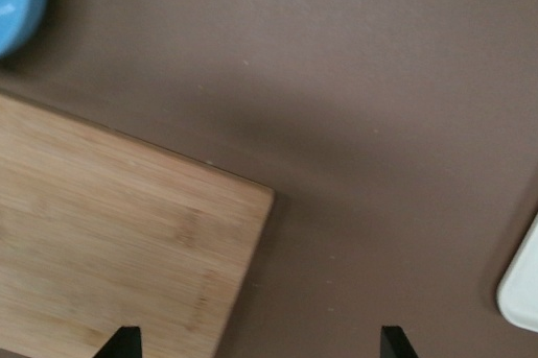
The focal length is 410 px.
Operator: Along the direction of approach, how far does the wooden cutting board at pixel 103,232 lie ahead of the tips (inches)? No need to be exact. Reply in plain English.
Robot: Looking down the gripper's axis, the fingertips are behind the wooden cutting board at pixel 103,232 by 7 in.
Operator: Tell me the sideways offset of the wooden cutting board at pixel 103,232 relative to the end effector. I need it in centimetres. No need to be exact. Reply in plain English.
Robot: Relative to the jaws, the side-to-side position of the wooden cutting board at pixel 103,232 is 15 cm left.
